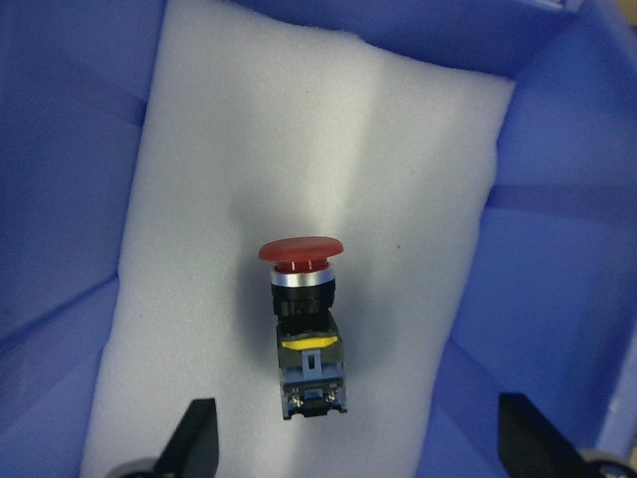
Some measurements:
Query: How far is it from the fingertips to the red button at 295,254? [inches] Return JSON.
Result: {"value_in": 2.9}
